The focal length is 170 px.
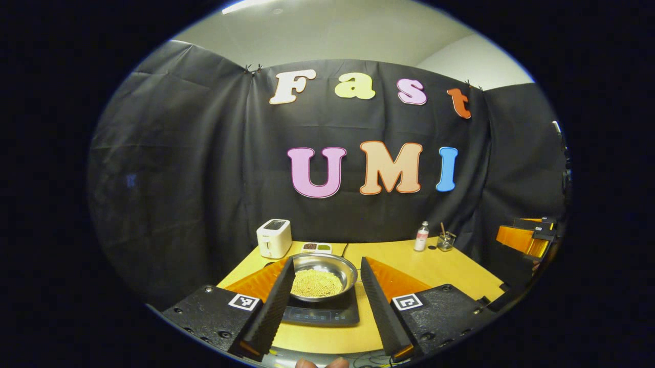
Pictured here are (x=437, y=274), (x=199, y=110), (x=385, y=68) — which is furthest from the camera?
(x=385, y=68)

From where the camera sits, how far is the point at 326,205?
0.871 m

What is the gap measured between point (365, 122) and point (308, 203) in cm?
58.7

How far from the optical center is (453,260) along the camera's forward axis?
0.557m

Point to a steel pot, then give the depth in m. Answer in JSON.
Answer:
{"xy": [349, 276], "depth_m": 0.460}

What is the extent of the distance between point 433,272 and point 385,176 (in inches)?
23.42

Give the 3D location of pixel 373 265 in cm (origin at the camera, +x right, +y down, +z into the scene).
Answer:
(4.0, 7.7, 12.3)

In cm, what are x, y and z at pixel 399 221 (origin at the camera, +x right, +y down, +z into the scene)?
(41.2, 22.3, 85.2)

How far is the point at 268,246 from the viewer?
0.679m

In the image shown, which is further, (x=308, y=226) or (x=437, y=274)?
(x=308, y=226)

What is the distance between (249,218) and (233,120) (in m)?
0.685

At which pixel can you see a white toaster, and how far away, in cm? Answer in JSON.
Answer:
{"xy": [274, 237], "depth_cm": 67.4}

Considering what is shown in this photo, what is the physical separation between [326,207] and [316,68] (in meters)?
1.014

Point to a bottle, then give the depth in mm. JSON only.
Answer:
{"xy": [421, 236], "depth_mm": 702}

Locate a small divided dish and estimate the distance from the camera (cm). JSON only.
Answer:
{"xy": [317, 247], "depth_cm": 81.4}

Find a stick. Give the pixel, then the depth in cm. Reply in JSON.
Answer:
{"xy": [442, 227], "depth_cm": 74.4}

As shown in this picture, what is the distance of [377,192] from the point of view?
2.707 feet

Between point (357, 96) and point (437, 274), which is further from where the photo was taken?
point (357, 96)

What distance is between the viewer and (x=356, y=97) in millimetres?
785

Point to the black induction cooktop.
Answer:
(319,316)

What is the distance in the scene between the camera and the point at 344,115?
80.1 centimetres

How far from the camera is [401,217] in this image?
2.779 ft

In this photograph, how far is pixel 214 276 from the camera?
0.605 metres
